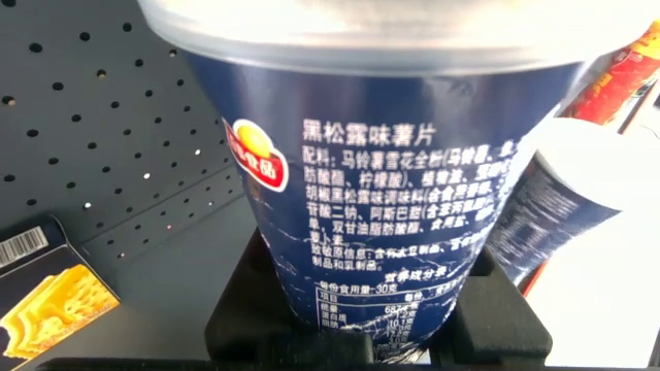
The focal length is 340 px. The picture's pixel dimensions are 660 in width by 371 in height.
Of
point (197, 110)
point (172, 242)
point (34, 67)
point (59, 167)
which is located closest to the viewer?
point (34, 67)

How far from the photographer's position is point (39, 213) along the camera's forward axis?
233 millimetres

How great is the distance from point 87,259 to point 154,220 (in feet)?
0.216

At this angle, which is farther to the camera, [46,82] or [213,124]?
[213,124]

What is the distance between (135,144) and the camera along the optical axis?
0.256m

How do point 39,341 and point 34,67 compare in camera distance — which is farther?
point 39,341

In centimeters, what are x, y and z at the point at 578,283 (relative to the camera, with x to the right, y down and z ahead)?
(28.2, 10.7, 37.8)

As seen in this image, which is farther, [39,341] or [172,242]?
[172,242]

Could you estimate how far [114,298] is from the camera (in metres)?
0.285

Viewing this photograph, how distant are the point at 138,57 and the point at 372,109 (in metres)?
0.238

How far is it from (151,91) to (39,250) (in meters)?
0.128

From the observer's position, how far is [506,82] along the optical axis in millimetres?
37

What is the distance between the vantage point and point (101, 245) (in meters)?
0.285

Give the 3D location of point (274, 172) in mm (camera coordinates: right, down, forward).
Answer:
(-8, -2, 48)

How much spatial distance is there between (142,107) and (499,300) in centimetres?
25.6

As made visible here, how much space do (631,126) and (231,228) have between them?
698 mm

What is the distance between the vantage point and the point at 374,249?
2.11 inches

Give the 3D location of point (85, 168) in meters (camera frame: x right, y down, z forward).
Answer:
(-0.175, -0.015, 0.238)

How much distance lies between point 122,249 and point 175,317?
0.079 metres

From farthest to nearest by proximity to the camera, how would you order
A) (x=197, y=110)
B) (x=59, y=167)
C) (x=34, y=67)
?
(x=197, y=110) > (x=59, y=167) > (x=34, y=67)

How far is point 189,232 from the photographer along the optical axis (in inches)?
13.82

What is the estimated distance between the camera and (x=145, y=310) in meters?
0.295

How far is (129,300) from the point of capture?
29.8 cm
